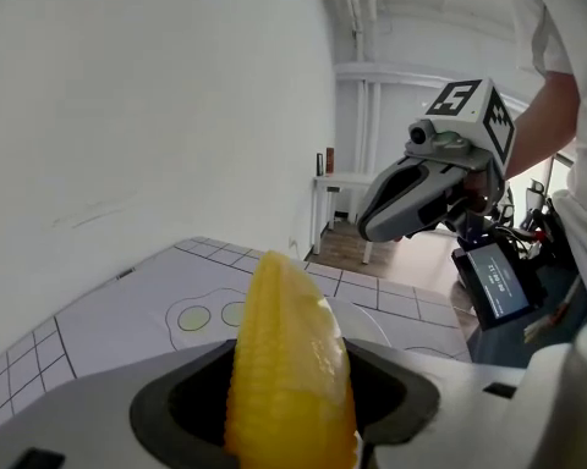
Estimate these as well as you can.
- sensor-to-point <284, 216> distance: 101 centimeters
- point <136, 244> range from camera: 31 centimeters
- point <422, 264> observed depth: 159 centimeters
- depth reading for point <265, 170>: 76 centimeters
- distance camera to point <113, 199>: 26 centimeters
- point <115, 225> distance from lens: 27 centimeters
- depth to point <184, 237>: 43 centimeters
